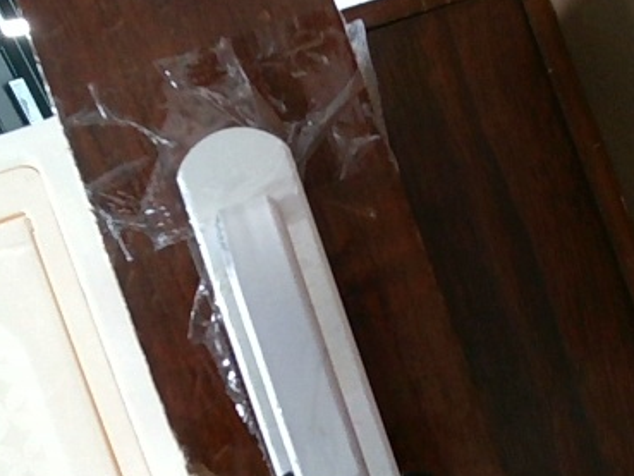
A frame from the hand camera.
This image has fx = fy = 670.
How far does the point at (x=511, y=365) lie from the point of view of this shot in m? A rough figure will do. Format: JSON
=> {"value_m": 0.28}
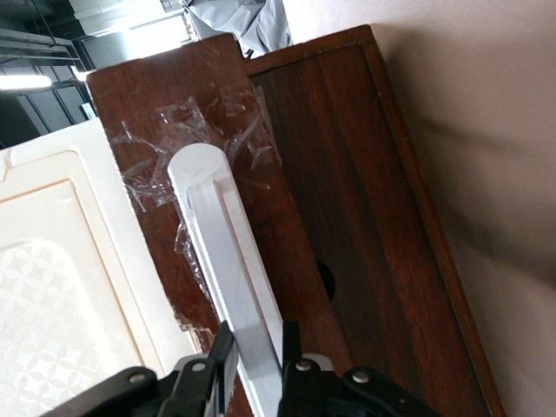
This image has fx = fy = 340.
How far does the point at (x=452, y=283) lie from the point of view of this shot in m? A rough figure will do. Format: JSON
=> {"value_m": 0.27}
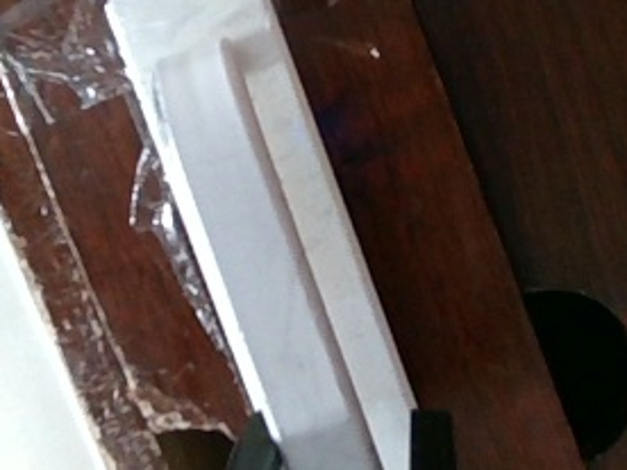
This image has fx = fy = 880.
How far does the point at (x=51, y=162) lie from the point of view of this shot in m? A rough figure will do. Format: JSON
=> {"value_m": 0.18}
